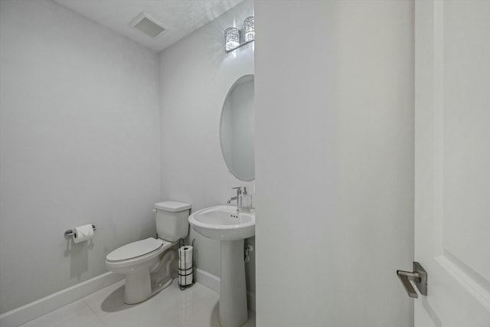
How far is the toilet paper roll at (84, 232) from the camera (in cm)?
172.3
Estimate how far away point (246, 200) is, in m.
1.61
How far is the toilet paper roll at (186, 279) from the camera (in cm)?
191.5
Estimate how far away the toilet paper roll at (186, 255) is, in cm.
189.5
